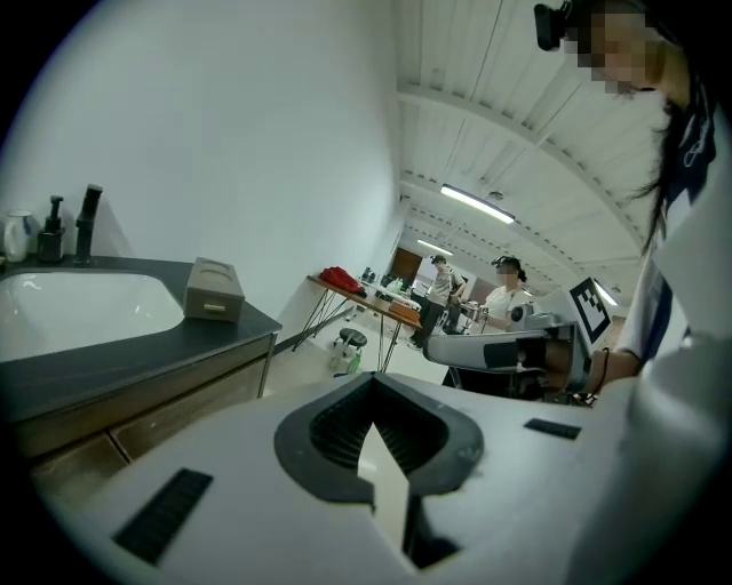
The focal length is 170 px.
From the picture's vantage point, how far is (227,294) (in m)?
0.286

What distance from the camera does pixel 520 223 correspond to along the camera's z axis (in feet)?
8.043

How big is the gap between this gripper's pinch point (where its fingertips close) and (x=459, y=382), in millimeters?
98

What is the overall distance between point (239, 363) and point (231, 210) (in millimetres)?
589

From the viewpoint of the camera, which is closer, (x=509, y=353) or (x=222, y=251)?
(x=509, y=353)

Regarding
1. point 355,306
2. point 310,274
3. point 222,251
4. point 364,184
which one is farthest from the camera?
point 355,306

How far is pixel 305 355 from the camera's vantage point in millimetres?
1505

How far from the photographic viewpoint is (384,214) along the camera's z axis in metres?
2.914

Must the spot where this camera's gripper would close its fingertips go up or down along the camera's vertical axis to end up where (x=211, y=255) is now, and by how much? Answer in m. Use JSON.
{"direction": "up", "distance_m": 0.189}

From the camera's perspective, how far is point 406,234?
197.63 inches

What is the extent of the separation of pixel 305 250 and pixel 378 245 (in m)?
2.562

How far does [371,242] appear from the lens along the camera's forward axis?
284.3 centimetres

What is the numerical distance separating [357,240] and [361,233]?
0.484 ft

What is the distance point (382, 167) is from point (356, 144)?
0.859m

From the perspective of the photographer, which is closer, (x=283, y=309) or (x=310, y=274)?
(x=283, y=309)

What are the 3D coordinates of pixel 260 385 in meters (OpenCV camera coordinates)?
(-0.302, 0.269, 0.403)

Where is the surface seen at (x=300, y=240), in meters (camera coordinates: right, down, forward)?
(-0.446, -0.329, 1.076)

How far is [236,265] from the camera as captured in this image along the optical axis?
2.209ft

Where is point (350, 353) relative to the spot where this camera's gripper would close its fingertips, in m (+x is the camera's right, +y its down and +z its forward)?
(-0.204, 0.676, 1.788)

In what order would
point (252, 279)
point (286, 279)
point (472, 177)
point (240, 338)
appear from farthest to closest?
point (472, 177)
point (286, 279)
point (252, 279)
point (240, 338)

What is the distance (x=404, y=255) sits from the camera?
527.5 centimetres

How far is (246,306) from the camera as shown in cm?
40.7

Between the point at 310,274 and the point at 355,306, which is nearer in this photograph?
the point at 310,274

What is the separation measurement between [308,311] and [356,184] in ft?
4.256

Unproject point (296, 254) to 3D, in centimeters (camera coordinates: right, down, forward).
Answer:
(-47.9, -24.3, 110.6)

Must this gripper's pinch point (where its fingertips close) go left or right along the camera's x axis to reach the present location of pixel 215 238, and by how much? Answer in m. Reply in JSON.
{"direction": "left", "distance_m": 0.592}

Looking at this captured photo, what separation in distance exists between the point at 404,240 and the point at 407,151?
9.743 ft
